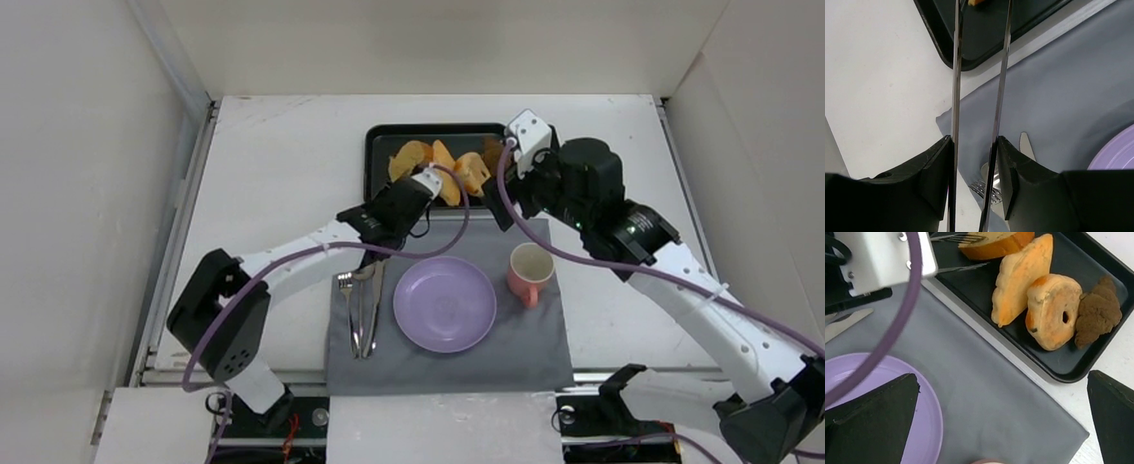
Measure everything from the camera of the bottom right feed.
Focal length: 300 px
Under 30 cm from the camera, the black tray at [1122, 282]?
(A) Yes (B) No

B

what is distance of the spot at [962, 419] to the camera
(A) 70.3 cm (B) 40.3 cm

B

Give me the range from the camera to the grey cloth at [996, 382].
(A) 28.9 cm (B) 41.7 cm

B

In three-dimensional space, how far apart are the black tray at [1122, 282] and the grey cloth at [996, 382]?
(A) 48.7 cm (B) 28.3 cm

B

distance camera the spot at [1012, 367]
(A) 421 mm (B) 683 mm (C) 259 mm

A

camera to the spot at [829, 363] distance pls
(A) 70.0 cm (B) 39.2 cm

B

